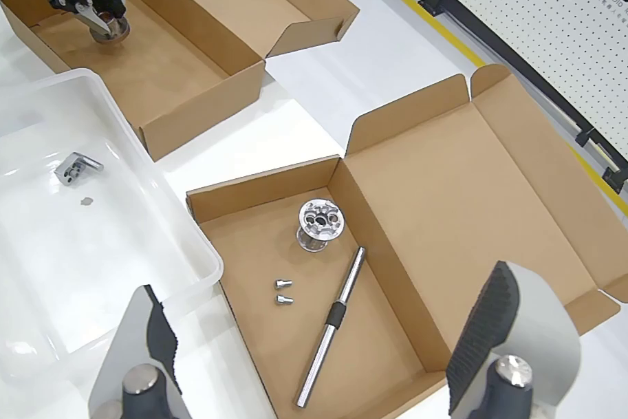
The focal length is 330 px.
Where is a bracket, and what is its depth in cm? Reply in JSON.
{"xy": [78, 167], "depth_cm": 40.4}
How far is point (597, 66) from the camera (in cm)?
145.8
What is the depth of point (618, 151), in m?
1.606
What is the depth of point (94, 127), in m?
0.419
